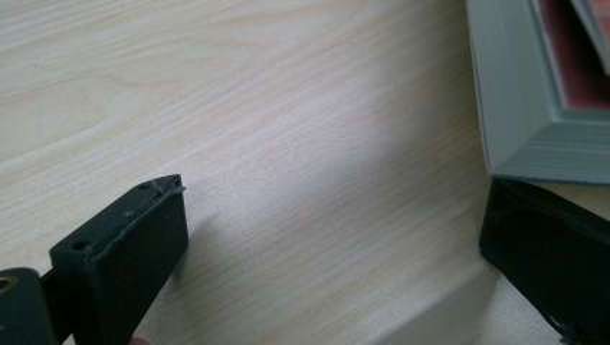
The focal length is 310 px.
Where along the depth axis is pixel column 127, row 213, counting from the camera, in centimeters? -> Approximately 6.7 cm.
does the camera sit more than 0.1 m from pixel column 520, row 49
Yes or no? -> No.
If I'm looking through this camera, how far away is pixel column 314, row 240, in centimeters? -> Approximately 10.0 cm.
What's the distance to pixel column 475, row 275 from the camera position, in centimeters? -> Approximately 9.6 cm.
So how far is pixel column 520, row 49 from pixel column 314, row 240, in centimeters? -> Approximately 7.2 cm.
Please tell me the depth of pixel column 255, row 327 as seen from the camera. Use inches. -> Approximately 3.6 in.
